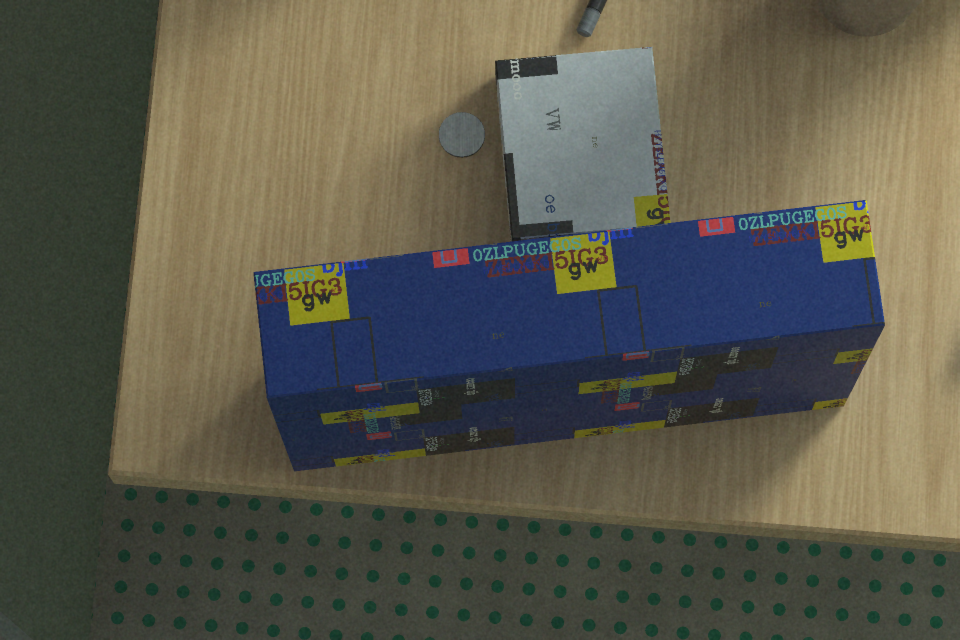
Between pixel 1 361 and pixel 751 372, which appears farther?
pixel 1 361

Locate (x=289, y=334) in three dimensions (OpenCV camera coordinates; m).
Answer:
(-0.080, 0.006, 1.405)

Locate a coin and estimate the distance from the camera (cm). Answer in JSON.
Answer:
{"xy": [461, 134], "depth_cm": 160.8}

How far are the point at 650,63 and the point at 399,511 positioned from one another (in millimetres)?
957

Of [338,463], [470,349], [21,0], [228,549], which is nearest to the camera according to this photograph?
[470,349]

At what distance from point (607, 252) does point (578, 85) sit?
0.194 meters

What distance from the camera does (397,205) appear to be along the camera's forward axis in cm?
160.3

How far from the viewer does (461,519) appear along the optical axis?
2.496 meters

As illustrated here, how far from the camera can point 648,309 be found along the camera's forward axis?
1.405 meters

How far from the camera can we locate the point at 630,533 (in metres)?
2.493

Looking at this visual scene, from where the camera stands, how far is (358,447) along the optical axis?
153.4 cm

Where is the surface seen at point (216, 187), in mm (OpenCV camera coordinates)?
(-126, -63, 1605)

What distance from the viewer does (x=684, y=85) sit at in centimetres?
161.4

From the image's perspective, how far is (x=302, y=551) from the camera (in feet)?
8.177

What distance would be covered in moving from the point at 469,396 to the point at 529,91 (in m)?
0.200

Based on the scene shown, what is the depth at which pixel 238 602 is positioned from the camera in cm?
248.5

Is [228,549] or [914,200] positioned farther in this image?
[228,549]

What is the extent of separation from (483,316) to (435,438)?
14.3 cm
